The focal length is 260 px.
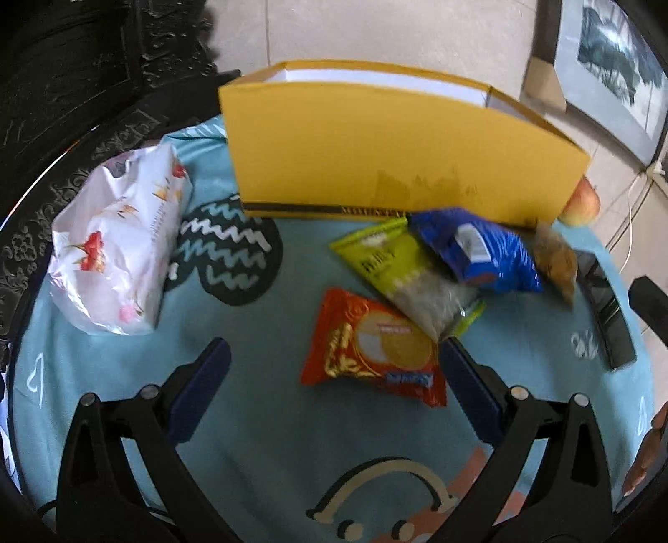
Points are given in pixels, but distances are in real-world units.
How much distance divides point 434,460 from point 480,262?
0.121 m

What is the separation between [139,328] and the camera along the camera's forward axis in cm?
14.1

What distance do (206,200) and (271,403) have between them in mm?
207

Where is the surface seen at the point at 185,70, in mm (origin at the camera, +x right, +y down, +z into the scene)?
(-221, -295, 252)

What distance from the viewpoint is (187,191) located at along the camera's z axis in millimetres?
231

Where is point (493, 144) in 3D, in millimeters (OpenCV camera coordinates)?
(120, -91, 149)

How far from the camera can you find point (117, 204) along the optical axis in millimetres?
153

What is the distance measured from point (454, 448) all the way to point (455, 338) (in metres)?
0.079

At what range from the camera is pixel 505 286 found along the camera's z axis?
0.158 meters

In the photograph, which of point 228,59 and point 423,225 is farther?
point 228,59

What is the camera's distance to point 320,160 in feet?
0.582

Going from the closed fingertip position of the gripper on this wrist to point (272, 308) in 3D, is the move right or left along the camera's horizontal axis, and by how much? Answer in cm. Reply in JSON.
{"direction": "left", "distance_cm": 4.1}

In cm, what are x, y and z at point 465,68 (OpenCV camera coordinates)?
(23.2, -34.6, 30.3)

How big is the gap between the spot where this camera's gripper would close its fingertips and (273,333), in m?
0.049

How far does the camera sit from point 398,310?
0.484 feet

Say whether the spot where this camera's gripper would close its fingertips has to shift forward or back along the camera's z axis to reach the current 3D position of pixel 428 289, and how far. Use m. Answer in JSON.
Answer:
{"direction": "forward", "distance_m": 0.020}

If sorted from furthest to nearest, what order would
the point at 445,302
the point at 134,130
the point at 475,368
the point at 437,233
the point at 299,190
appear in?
the point at 134,130, the point at 299,190, the point at 437,233, the point at 445,302, the point at 475,368

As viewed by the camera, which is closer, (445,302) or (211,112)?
(445,302)

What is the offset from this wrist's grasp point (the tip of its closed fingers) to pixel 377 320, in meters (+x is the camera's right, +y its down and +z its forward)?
(0.025, -0.004, 0.011)

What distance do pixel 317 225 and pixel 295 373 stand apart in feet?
0.410

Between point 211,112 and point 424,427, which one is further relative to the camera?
point 211,112

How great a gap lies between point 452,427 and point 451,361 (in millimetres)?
67

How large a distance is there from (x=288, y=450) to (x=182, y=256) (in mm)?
174

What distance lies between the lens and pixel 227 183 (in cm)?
25.7

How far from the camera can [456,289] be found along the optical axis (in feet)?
0.507

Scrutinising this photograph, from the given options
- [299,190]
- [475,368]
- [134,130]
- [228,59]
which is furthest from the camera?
[228,59]

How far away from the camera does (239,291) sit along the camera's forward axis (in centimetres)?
17.8
